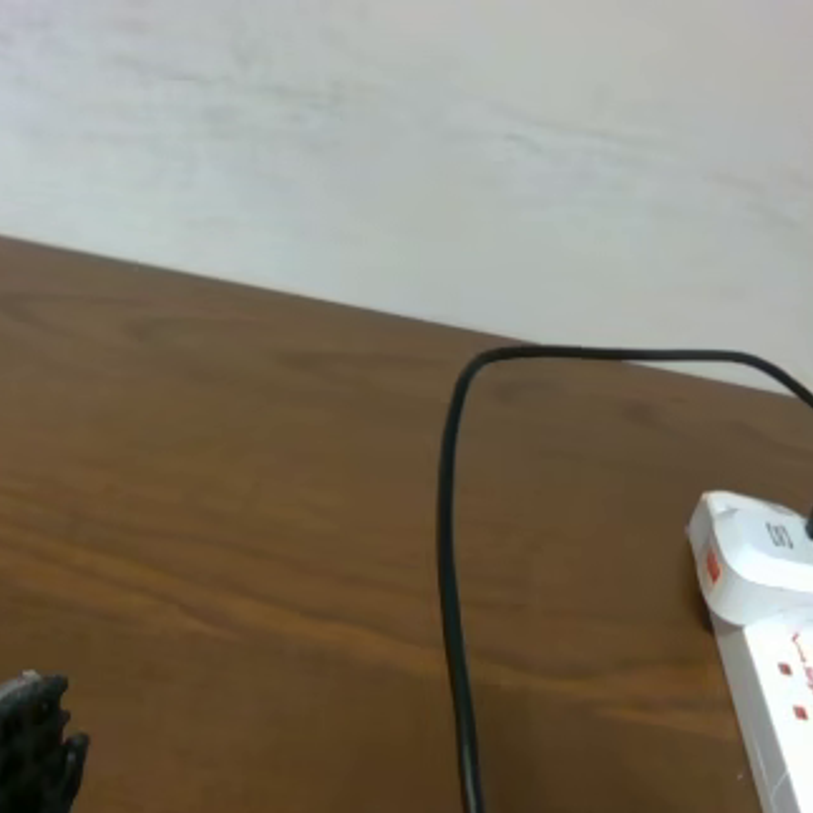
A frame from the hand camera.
axial distance tip to the white adapter	0.208 metres.
the white adapter sideways distance from gripper	Right by 0.135 metres.
